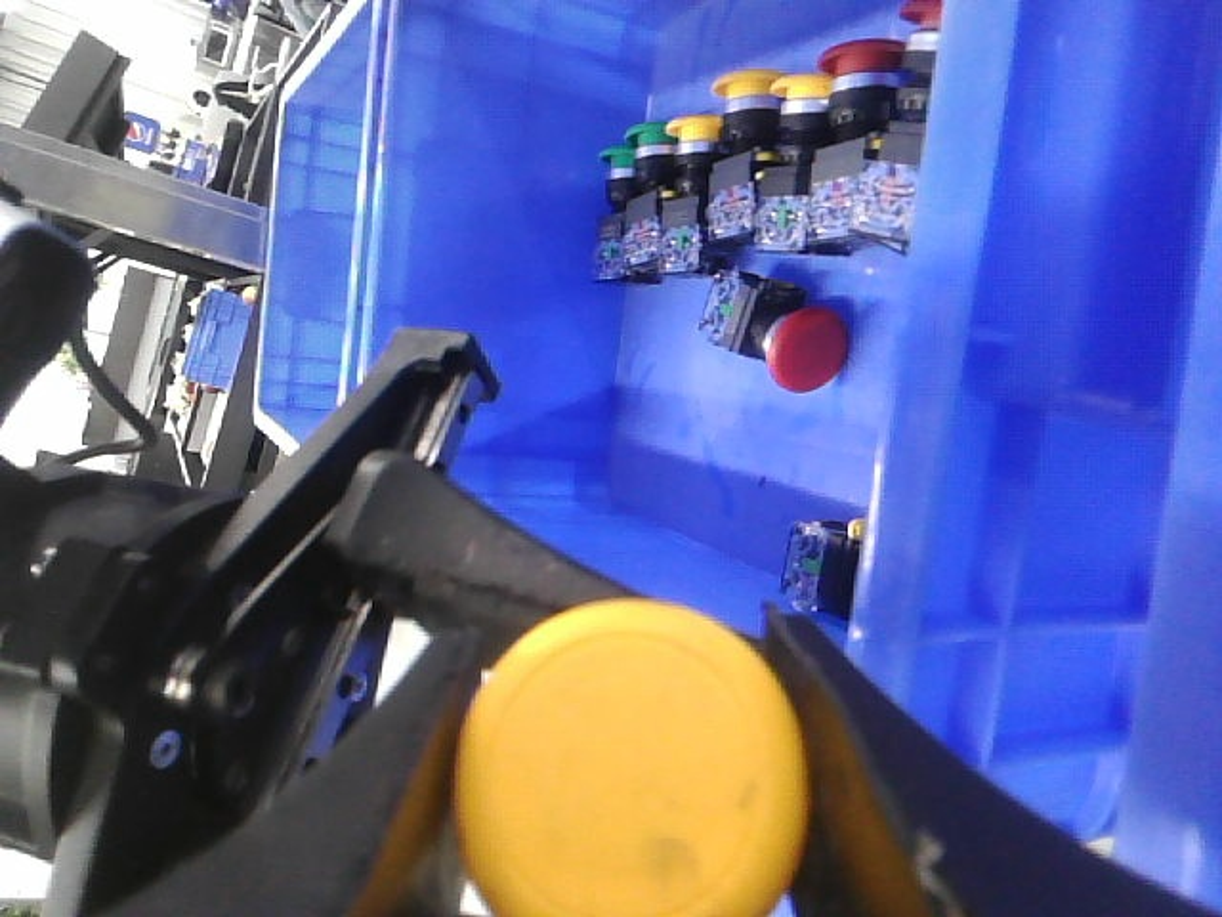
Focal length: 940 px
Q1. Is the red button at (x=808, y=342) over 0.071m wide?
[1] No
[2] Yes
A1. 1

Q2. versus the deep blue crate at (x=999, y=419), is the red button farther or closer in camera depth?
[1] farther
[2] closer
A2. 1

